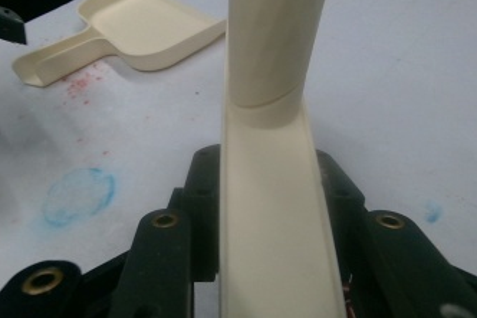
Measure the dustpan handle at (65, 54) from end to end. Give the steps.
Real size: about 8.3 cm
Edge pixels: (20, 77), (101, 37)
Apparent size = sqrt((101 - 20)^2 + (77 - 37)^2) = 90 px
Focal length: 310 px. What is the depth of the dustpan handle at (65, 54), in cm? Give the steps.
Distance from the camera = focal length * real size / apparent size = 310 * 8.3 / 90 = 28.6 cm
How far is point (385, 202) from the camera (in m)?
0.170
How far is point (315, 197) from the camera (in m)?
0.082
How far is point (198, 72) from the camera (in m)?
0.269
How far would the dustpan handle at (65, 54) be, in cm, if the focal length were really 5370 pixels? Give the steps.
Distance from the camera = focal length * real size / apparent size = 5370 * 8.3 / 90 = 495.2 cm
